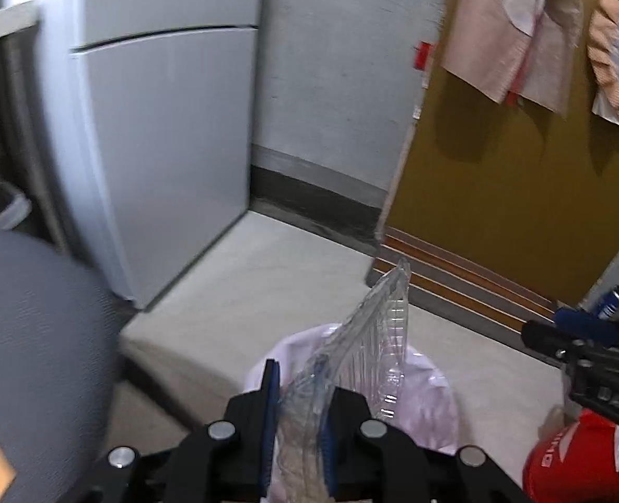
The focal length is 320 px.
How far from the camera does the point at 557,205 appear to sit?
68.8 centimetres

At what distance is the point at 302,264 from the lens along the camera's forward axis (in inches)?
36.24

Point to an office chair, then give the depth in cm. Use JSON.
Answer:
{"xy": [29, 326], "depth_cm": 14.8}

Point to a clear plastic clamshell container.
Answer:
[359, 358]

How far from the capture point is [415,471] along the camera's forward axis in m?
0.056

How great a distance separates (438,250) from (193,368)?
787 millimetres

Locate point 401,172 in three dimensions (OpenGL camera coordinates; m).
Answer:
(0.247, 0.218, -0.828)

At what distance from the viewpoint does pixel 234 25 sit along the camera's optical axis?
60.7cm

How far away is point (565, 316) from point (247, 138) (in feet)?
2.890

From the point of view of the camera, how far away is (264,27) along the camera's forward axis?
2.477ft

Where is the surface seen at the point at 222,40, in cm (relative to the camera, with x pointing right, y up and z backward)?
(-18.4, 48.2, -59.2)

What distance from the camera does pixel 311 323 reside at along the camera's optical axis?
0.768 metres

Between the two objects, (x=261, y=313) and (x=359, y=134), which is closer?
(x=261, y=313)

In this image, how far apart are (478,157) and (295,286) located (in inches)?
23.37

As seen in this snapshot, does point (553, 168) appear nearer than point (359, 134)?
Yes

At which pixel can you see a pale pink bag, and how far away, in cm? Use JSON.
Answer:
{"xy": [432, 399], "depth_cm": 38.7}

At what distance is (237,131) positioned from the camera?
0.820m

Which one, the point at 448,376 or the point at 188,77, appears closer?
the point at 188,77

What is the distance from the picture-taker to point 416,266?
0.971 meters

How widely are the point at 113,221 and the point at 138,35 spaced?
0.348 metres
